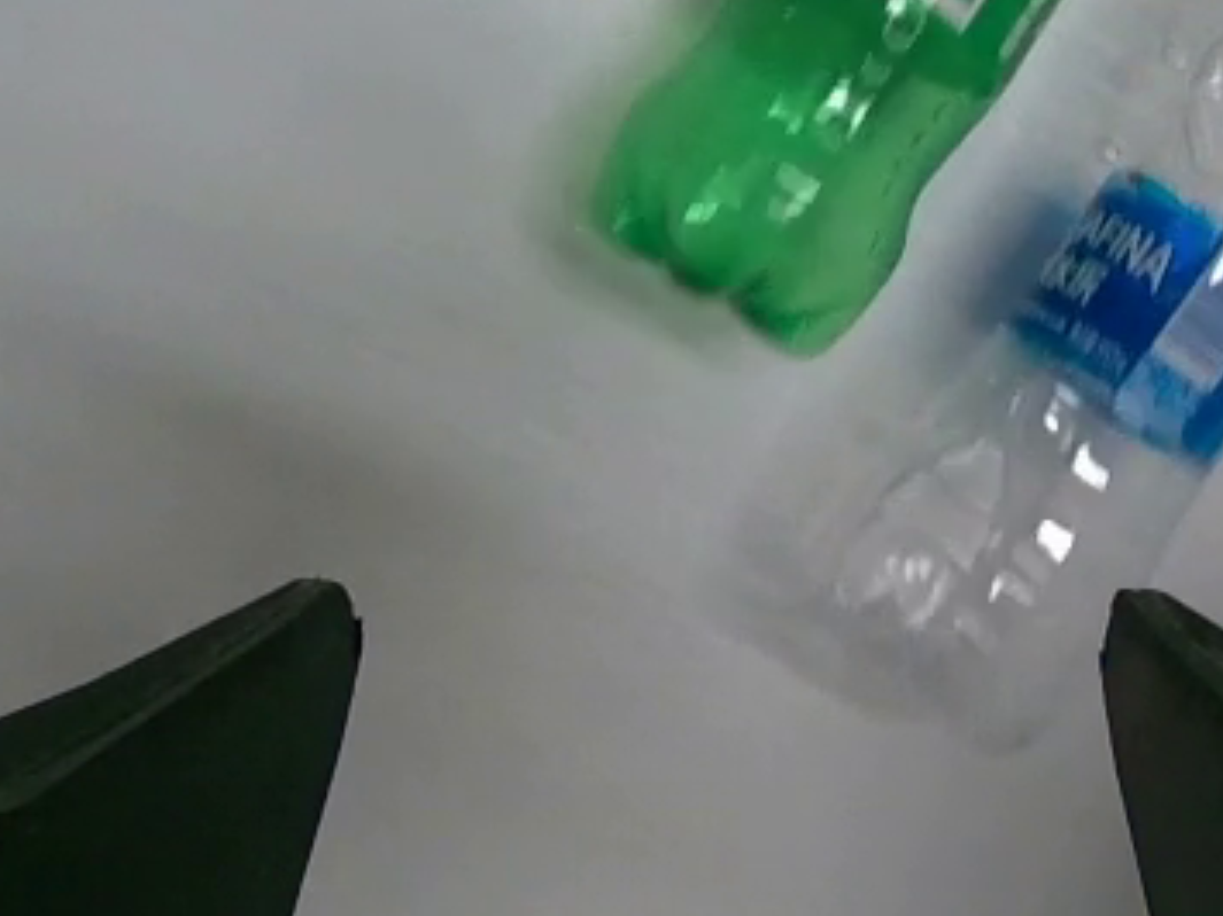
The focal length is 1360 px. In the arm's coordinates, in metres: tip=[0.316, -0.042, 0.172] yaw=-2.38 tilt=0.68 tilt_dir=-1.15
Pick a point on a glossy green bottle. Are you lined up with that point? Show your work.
Glossy green bottle: at (866, 8)
Where the gripper would land, going straight down: (557, 364)
Error right in the image ≈ 0.051 m
Error up in the image ≈ 0.073 m
Image right, in the arm's axes = (cos(yaw), sin(yaw)) = (cos(-2.38), sin(-2.38)) = (-0.724, -0.690)
Image up, in the arm's axes = (-sin(yaw), cos(yaw)) = (0.690, -0.724)
Move = error right × image right + error up × image up = 0.051 × (-0.724, -0.690) + 0.073 × (0.690, -0.724) = (0.013, -0.088) m
Goal = tip + move = (0.316, -0.042) + (0.013, -0.088) = (0.329, -0.130) m
Length of the move = √(0.013² + (-0.088)²) = 0.089 m
Lined up (within 0.02 m)? 0.089 ≥ 0.02, so no
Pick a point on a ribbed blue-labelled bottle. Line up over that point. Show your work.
Ribbed blue-labelled bottle: at (1142, 315)
Where the gripper would land, going straight down: (557, 364)
Error right in the image ≈ 0.112 m
Error up in the image ≈ 0.015 m
Image right, in the arm's axes = (cos(yaw), sin(yaw)) = (cos(-2.38), sin(-2.38)) = (-0.724, -0.690)
Image up, in the arm's axes = (-sin(yaw), cos(yaw)) = (0.690, -0.724)
Move = error right × image right + error up × image up = 0.112 × (-0.724, -0.690) + 0.015 × (0.690, -0.724) = (-0.071, -0.088) m
Goal = tip + move = (0.316, -0.042) + (-0.071, -0.088) = (0.245, -0.130) m
Length of the move = √((-0.071)² + (-0.088)²) = 0.113 m
Lined up before moving (within 0.02 m)? 0.113 ≥ 0.02, so no
